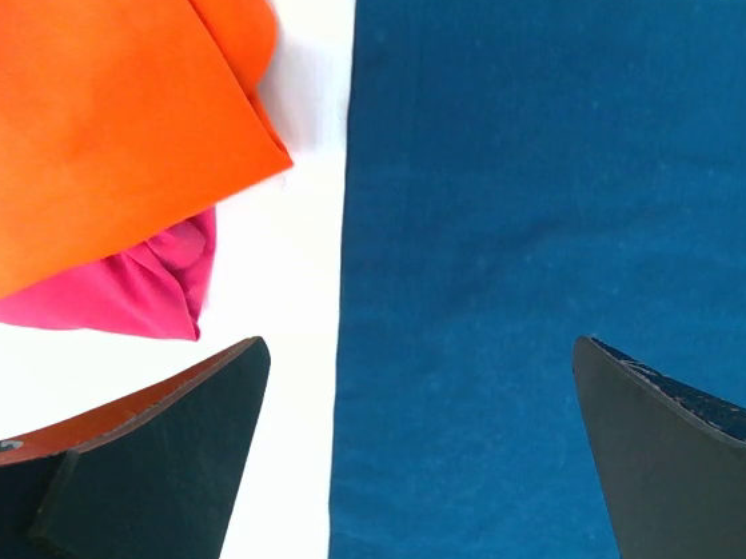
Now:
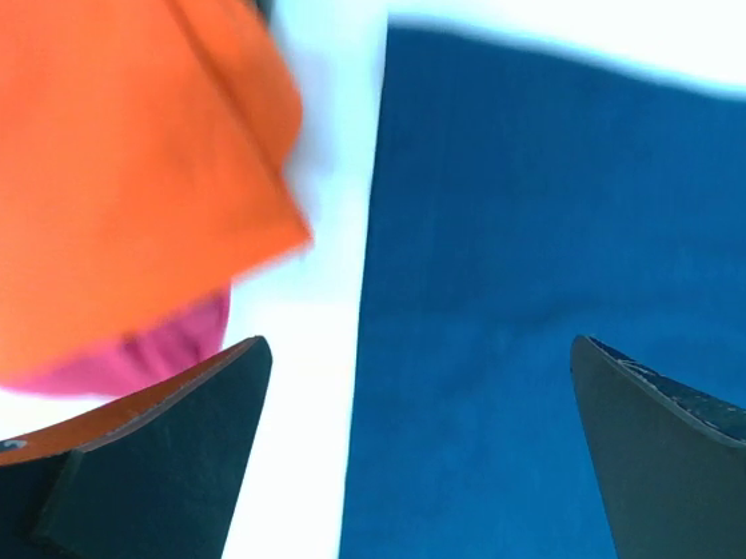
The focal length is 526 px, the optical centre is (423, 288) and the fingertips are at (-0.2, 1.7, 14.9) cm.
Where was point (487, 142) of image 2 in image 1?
[463, 54]
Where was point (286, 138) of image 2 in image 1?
[261, 62]
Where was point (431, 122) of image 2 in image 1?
[405, 35]
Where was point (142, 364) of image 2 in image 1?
[125, 282]
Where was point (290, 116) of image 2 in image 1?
[265, 40]
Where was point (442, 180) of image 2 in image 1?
[418, 97]
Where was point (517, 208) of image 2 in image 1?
[494, 124]
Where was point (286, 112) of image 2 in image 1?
[261, 36]
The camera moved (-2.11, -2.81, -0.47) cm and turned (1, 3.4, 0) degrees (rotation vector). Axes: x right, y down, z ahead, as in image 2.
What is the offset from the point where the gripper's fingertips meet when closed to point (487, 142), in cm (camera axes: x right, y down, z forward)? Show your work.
Same point in image 1: (463, 54)
Lens distortion: small
With the camera's turn undone = (463, 54) rotated by (-1, -3.4, 0) degrees = (432, 66)
Parallax in y = 66 − 142 = -76 px
Pixels from centre = 66 − 288 = -222 px
Depth = (focal length × move down − pixels from centre × move ahead) ÷ parallax = (526 × (-2.81) − (-222) × (-0.47)) ÷ (-76) = (-1478.06 − 104.34) ÷ (-76) = -1582.4 ÷ (-76) = 20.8 cm
Right of the camera = (x − centre x) × depth ÷ focal length = (487 − 423) × 20.8 ÷ 526 = 2.5 cm
Down from the camera = (y − centre y) × depth ÷ focal length = (142 − 288) × 20.8 ÷ 526 = -5.8 cm
From the fingertips = (right, down, depth) − fingertips = (2.5, -5.8, 20.8) − (-0.2, 1.7, 14.9) = (2.7, -7.5, 5.9) cm
Between the fingers? no
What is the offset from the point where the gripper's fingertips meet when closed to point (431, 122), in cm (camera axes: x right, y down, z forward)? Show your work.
Same point in image 1: (405, 35)
Lens distortion: small
With the camera's turn undone = (405, 35) rotated by (-1, -3.4, 0) degrees = (374, 45)
Parallax in y = 45 − 122 = -77 px
Pixels from centre = 45 − 288 = -243 px
Depth = (focal length × move down − pixels from centre × move ahead) ÷ parallax = (526 × (-2.81) − (-243) × (-0.47)) ÷ (-77) = (-1478.06 − 114.21) ÷ (-77) = -1592.27 ÷ (-77) = 20.7 cm
Right of the camera = (x − centre x) × depth ÷ focal length = (431 − 423) × 20.7 ÷ 526 = 0.3 cm
Down from the camera = (y − centre y) × depth ÷ focal length = (122 − 288) × 20.7 ÷ 526 = -6.5 cm
From the fingertips = (right, down, depth) − fingertips = (0.3, -6.5, 20.7) − (-0.2, 1.7, 14.9) = (0.5, -8.2, 5.8) cm
Between the fingers? no
